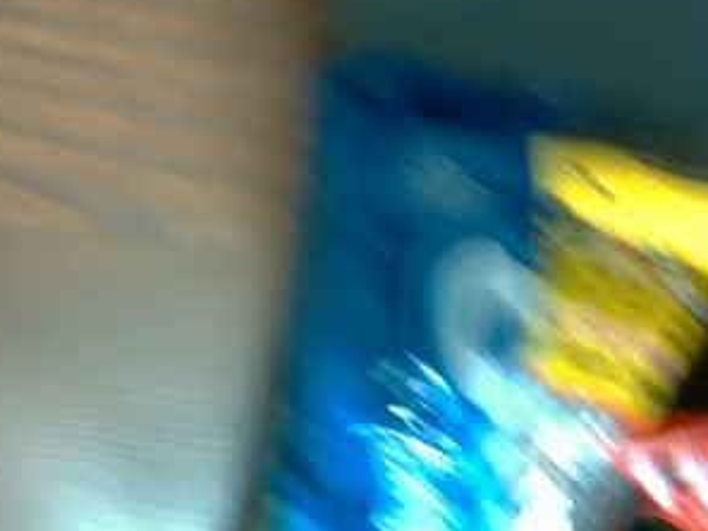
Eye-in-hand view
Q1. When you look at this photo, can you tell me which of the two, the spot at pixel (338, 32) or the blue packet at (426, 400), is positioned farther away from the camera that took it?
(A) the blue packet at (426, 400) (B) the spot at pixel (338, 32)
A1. (B)

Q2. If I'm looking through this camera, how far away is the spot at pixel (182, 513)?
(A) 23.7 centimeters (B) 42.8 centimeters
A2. (A)

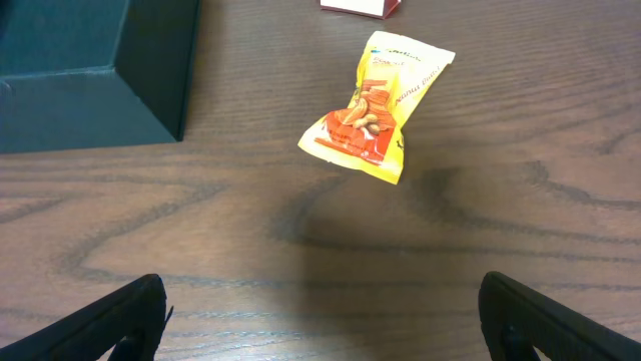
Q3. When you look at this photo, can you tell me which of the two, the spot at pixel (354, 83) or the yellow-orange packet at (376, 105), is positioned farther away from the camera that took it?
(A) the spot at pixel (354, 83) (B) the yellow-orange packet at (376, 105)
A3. (A)

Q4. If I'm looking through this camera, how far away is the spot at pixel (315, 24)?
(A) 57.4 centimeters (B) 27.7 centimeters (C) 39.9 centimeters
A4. (B)

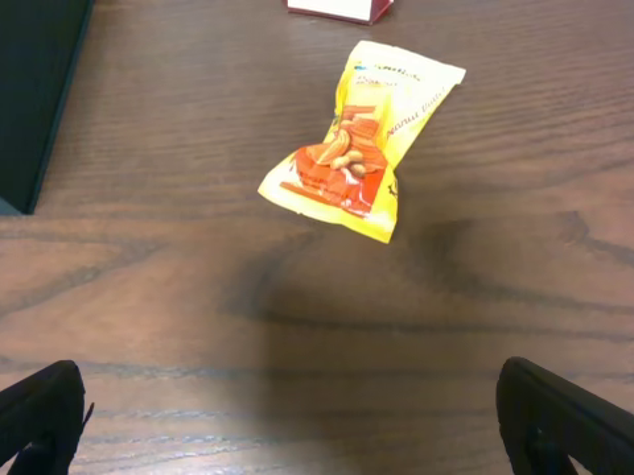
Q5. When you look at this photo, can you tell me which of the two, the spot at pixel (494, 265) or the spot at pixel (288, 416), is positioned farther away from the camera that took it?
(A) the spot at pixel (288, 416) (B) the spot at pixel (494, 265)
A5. (B)

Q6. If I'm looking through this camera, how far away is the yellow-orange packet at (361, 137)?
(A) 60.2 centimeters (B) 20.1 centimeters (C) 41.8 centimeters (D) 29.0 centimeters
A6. (B)

